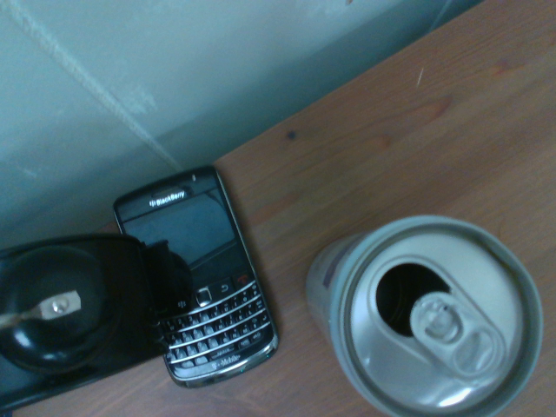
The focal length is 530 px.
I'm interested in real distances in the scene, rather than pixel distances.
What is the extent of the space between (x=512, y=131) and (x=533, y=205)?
1.58 inches

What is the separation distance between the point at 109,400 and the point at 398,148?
193mm

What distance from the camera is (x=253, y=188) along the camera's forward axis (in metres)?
0.274

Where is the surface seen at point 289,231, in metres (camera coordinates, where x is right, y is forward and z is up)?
(0.005, 0.272, -0.014)

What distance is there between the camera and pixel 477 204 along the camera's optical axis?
10.77 inches

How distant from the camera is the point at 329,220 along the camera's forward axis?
0.273m

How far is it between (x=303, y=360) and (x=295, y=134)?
116mm

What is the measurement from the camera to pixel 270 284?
0.268 meters

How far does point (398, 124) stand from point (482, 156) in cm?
4.7

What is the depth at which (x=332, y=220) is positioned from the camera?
0.895ft

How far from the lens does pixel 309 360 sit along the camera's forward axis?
0.264 metres

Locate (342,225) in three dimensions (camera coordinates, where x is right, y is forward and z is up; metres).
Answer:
(0.033, 0.272, -0.011)

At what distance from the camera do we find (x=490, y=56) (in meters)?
0.284

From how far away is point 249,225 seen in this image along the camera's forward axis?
272 mm

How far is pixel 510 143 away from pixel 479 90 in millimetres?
32

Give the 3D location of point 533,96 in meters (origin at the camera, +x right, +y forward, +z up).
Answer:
(0.135, 0.282, 0.057)

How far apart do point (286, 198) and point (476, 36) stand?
0.443 feet

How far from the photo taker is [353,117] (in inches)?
11.00
